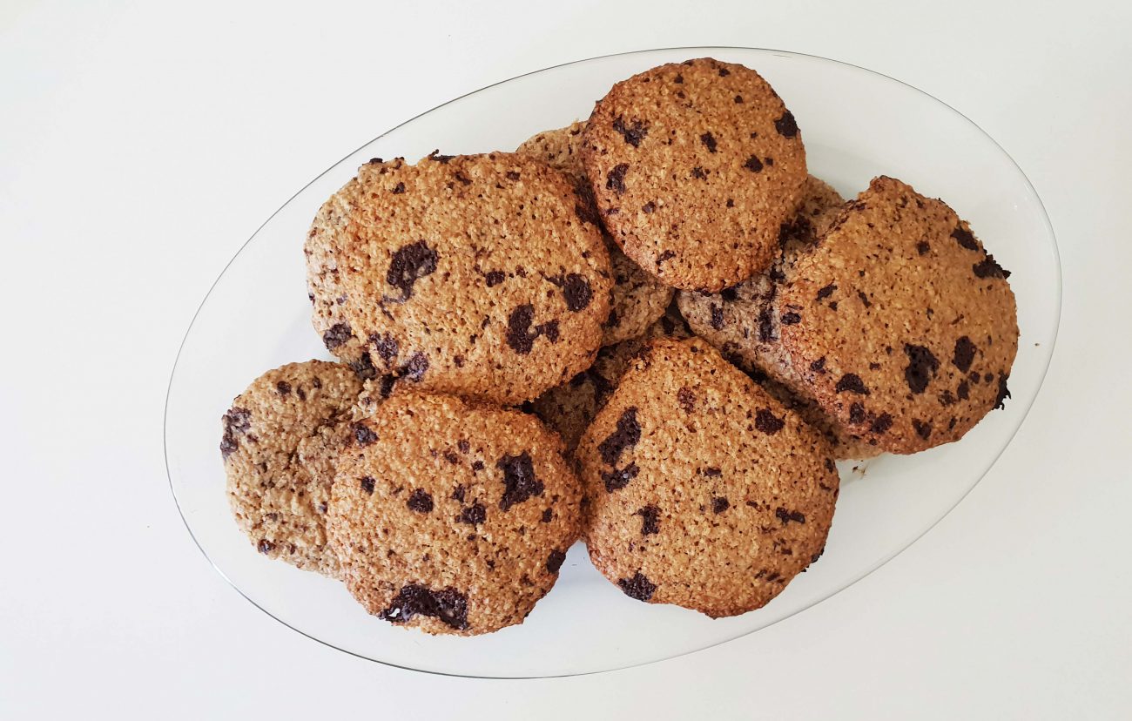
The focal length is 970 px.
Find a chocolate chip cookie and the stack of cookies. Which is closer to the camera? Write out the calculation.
Chocolate chip cookie: at (460, 275), depth ≈ 26.6 cm
Stack of cookies: at (611, 359), depth ≈ 29.3 cm
Compare the depths: 26.6 < 29.3
Answer: chocolate chip cookie
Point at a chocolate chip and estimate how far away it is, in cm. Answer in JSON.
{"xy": [428, 606], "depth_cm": 27.4}
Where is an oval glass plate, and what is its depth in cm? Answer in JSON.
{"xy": [580, 597], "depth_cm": 30.1}
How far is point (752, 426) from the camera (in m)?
0.273
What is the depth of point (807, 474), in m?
0.277
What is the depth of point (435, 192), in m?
0.268
